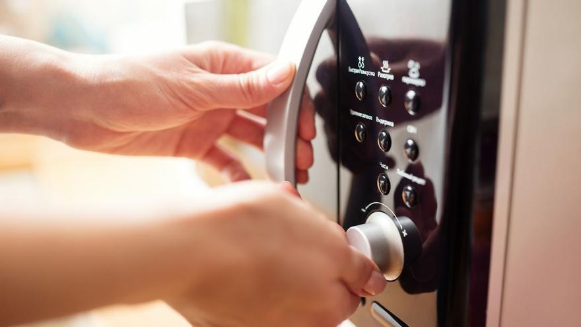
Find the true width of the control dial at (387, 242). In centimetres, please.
4.2 centimetres
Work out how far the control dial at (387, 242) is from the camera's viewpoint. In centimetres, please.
46.4 centimetres
